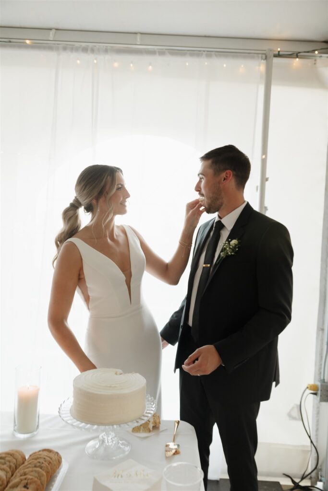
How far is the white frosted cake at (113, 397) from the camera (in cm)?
124.1
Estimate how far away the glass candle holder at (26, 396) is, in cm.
143.5
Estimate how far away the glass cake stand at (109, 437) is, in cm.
132.9
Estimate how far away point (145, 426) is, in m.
1.480
